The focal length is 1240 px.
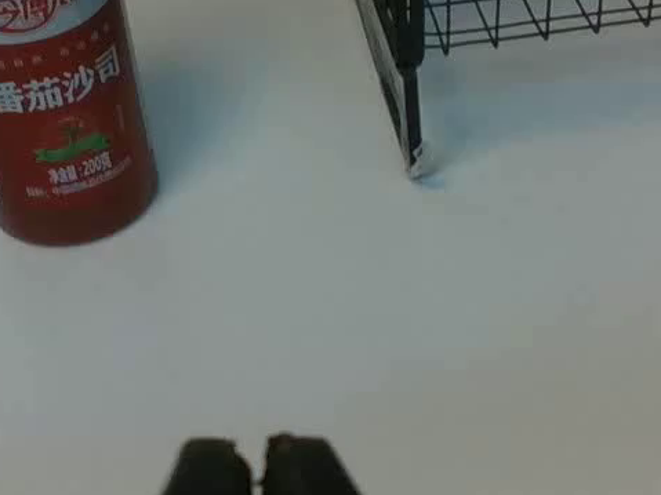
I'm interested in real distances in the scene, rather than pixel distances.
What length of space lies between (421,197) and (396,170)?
0.014 metres

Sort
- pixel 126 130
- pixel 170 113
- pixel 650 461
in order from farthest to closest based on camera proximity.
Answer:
1. pixel 170 113
2. pixel 126 130
3. pixel 650 461

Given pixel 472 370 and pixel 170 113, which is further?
pixel 170 113

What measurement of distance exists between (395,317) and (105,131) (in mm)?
89

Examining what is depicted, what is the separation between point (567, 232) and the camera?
334 mm

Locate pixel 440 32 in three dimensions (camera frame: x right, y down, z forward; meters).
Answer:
(0.035, -0.068, 0.398)

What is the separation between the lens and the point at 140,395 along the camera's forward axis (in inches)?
11.82

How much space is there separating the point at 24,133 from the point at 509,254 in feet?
0.425

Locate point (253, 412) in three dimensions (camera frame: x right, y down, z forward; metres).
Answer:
(-0.018, 0.039, 0.294)

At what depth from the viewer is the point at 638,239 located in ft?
1.083

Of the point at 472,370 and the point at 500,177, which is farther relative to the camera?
the point at 500,177

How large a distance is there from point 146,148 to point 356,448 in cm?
11.0

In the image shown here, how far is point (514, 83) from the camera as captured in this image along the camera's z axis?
0.383m

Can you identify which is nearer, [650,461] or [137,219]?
[650,461]

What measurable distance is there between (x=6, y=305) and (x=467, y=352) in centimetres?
12.0

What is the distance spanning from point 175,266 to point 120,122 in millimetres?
41

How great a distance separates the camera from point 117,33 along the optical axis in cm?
31.5

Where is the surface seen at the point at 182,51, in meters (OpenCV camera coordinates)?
(-0.049, -0.065, 0.407)

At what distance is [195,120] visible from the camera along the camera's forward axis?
0.379m

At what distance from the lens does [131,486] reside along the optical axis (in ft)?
0.921

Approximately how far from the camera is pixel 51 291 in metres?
0.328

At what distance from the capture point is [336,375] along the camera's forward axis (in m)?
0.301

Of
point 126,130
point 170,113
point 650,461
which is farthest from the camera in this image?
point 170,113
